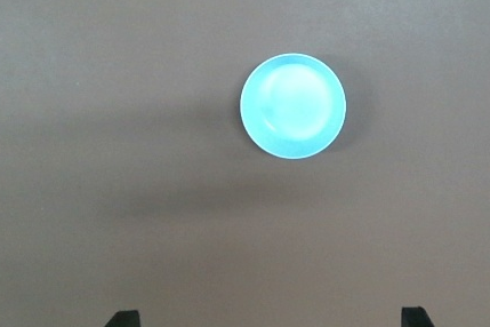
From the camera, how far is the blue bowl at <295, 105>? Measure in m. 0.54 meters.
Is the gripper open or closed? Open
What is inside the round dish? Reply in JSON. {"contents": null, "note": "The round dish is empty."}
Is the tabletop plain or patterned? Mostly plain, with soft shadows
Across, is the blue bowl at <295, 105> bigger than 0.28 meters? No.
